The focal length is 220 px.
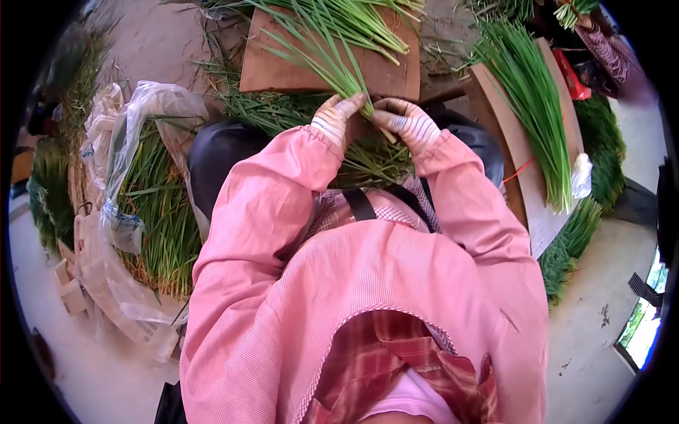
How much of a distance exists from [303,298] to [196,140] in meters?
0.287

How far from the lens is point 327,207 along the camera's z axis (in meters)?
0.411

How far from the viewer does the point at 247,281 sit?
21.4 cm

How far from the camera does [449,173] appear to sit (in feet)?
0.890

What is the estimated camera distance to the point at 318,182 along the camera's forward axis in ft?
0.928

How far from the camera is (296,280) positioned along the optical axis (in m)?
0.181

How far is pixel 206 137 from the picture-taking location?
0.262 metres

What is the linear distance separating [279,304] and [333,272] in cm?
7.5

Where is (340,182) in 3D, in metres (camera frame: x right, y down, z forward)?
(-0.004, -0.081, 0.531)

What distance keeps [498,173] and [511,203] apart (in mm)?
235

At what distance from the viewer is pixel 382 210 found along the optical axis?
33.0 cm

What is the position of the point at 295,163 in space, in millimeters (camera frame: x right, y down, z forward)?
(-61, -67, 274)

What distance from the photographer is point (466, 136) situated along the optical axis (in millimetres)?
343

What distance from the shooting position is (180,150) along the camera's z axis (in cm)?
39.3

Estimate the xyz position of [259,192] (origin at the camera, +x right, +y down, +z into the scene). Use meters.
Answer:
(-0.105, -0.029, 0.259)
